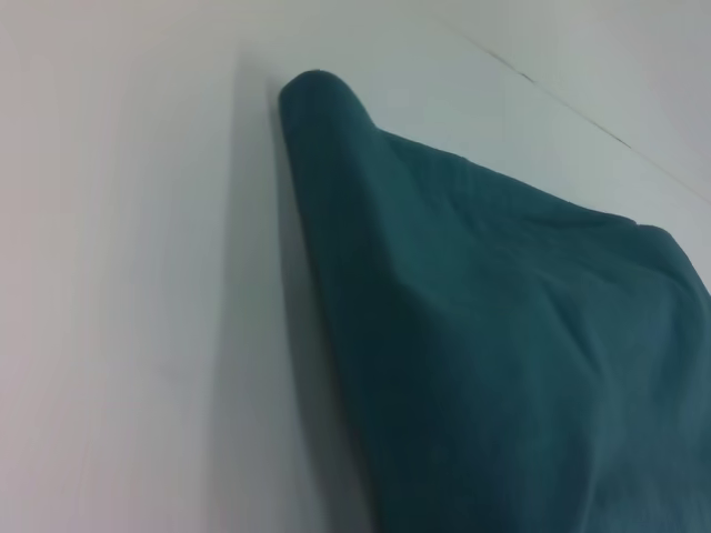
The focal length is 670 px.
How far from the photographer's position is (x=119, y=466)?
17.5 centimetres

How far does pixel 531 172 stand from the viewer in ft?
1.253

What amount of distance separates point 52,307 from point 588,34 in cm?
48.8

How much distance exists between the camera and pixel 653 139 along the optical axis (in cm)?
54.8

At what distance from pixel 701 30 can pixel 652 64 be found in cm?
27.9

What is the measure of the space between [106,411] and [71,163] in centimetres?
7.3

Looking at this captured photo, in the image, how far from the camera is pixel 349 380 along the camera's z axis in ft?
0.743

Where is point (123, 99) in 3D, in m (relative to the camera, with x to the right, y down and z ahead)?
(-0.072, -0.055, 0.219)

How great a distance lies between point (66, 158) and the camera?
19.8cm

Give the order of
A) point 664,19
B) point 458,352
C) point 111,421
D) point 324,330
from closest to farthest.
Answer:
point 111,421 → point 458,352 → point 324,330 → point 664,19

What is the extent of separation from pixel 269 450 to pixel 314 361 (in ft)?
0.119

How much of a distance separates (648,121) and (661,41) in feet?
0.600

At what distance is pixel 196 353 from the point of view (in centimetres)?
20.2

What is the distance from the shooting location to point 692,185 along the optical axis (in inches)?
22.38

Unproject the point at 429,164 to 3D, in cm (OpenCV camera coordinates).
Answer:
(3.7, -4.8, 30.8)

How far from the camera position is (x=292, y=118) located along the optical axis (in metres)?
0.258

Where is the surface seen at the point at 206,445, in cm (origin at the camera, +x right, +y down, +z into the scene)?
(-4.0, 5.0, 19.3)

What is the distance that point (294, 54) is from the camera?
281 mm

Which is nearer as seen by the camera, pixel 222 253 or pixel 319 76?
pixel 222 253

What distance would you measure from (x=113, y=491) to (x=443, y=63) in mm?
277

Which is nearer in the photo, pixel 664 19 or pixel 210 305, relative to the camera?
pixel 210 305

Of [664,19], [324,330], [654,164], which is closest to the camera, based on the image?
[324,330]

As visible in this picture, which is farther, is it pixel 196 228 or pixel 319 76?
pixel 319 76
